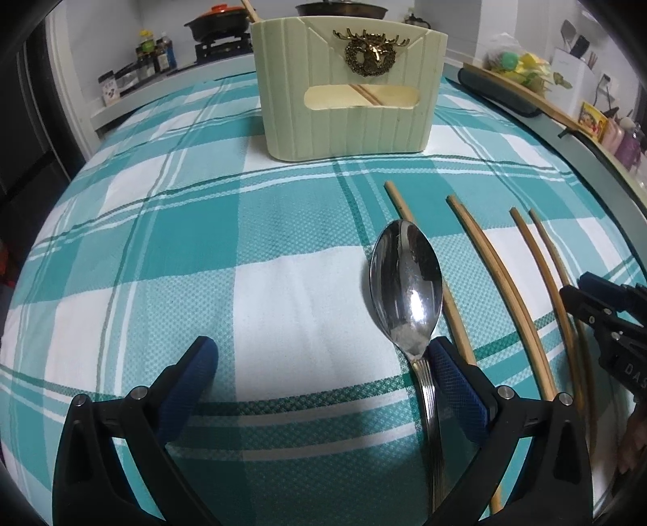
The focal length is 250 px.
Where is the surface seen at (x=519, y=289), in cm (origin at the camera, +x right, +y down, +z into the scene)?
(12.7, 1.4, 12.3)

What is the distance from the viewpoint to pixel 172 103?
0.390m

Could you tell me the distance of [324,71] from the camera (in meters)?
0.137

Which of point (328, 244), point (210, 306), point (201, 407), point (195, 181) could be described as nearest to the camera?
point (201, 407)

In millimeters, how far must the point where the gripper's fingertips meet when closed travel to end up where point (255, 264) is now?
53

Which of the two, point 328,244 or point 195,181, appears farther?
point 195,181

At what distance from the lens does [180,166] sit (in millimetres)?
211

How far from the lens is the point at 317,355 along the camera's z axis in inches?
4.25

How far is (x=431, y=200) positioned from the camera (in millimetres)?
169

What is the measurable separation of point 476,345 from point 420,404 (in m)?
0.044

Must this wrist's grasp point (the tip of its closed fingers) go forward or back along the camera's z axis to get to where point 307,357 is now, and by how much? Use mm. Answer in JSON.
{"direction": "back", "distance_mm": 23}

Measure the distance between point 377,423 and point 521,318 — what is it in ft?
0.332

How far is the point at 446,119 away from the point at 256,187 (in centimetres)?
28.3

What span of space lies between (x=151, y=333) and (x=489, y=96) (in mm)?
671

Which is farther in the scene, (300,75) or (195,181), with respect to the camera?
(195,181)

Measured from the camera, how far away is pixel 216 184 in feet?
0.607

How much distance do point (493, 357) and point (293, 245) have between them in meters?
0.129

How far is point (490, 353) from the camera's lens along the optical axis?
103mm

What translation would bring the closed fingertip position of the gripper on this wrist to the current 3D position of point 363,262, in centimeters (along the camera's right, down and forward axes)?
(2.4, -3.8, 0.7)

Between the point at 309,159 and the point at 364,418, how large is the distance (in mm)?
195

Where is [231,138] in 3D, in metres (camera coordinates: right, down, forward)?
(-0.098, -0.141, 0.235)

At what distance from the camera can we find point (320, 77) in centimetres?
14.0

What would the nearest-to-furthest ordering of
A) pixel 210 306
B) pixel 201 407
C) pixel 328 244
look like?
pixel 201 407 → pixel 210 306 → pixel 328 244

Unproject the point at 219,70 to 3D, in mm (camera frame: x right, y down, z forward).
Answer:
(-253, -490, 437)

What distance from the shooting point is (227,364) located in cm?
10.6

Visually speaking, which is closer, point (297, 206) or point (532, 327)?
point (532, 327)

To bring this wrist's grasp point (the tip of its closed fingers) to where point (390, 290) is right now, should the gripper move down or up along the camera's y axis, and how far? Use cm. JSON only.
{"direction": "up", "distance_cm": 2.5}
